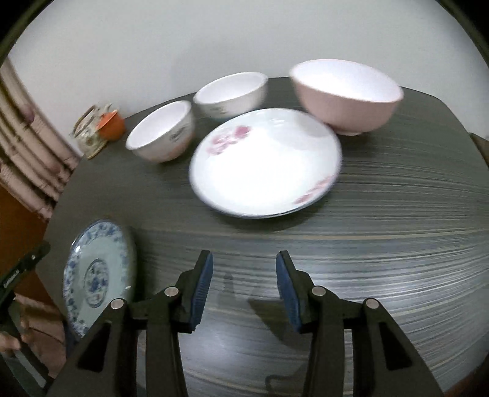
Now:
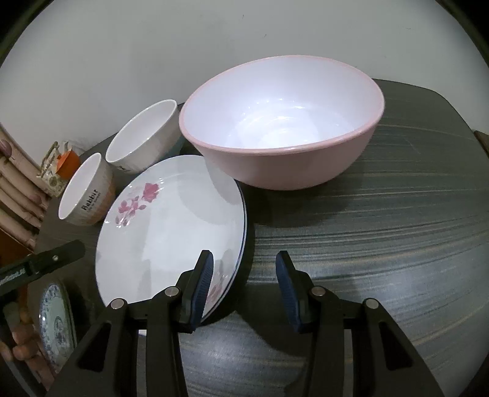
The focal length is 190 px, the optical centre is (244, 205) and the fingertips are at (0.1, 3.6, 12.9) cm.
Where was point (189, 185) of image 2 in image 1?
[280, 128]
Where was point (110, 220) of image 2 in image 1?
[202, 150]
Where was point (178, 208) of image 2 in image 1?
[270, 142]
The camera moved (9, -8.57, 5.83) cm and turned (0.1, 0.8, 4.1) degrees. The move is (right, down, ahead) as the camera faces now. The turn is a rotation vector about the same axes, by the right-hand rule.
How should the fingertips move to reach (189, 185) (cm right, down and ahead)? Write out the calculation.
Match in image 1: (280, 128)
Lens distortion: small
Without the rotation = (280, 128) rotated by (-0.1, -0.8, -4.1) degrees = (272, 126)
Shift in x = 272 − 189 = 83 px
Pixels from centre = 272 − 244 = 28 px
Depth = (focal length × move right − pixels from centre × move ahead) ÷ shift = (190 × 9 − 28 × 5.83) ÷ 83 = (1710 − 163.24) ÷ 83 = 1546.76 ÷ 83 = 18.6 cm
Right of the camera ≈ -5.6 cm
Down from the camera ≈ -2.0 cm
From the fingertips = (right, down, depth) − fingertips = (-5.6, -2.0, 18.6) − (0.1, 3.6, 12.9) = (-5.7, -5.6, 5.7) cm
Is that point where the fingertips would close? no
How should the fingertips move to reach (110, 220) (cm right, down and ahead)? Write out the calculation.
Match in image 1: (202, 150)
Lens distortion: too large to triangulate
Depth by eye ≈ 17.2 cm
Right of the camera ≈ -15.0 cm
Down from the camera ≈ 1.7 cm
From the fingertips = (right, down, depth) − fingertips = (-15.0, 1.7, 17.2) − (0.1, 3.6, 12.9) = (-15.1, -1.9, 4.3) cm
Is that point where the fingertips would close? no
